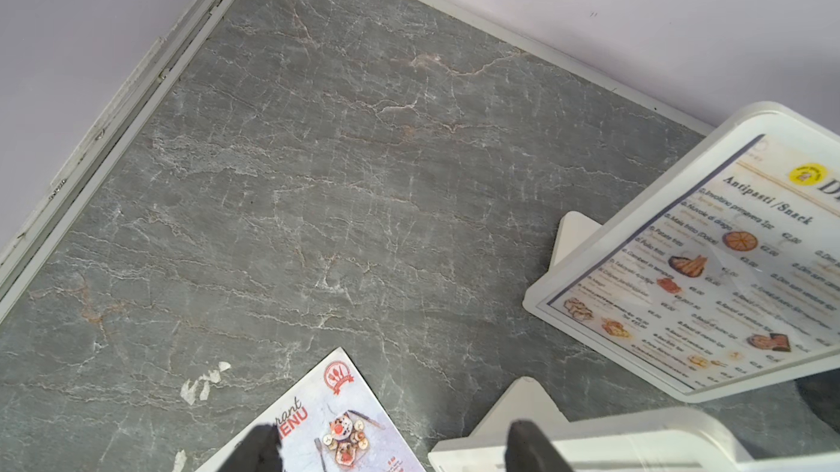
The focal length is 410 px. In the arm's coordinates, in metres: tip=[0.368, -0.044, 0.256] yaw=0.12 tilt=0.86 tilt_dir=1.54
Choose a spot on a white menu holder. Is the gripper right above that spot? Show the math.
White menu holder: pixel (774, 267)
Going straight down, the gripper lands at: (335, 408)
Offset right in the image ≈ 0.247 m
Offset up in the image ≈ 0.073 m
Image right, in the arm's axes = (cos(yaw), sin(yaw)) = (cos(0.12), sin(0.12)) = (0.993, 0.120)
Image up, in the arm's axes = (-sin(yaw), cos(yaw)) = (-0.120, 0.993)
Move = offset right · image right + offset up · image up = 0.247 · (0.993, 0.120) + 0.073 · (-0.120, 0.993) = (0.237, 0.102) m
Target = tip + move = (0.368, -0.044) + (0.237, 0.102) = (0.605, 0.058) m
Length of the move = √(0.237² + 0.102²) = 0.258 m
Lined up (within 0.02 m)? 0.258 ≥ 0.02, so no
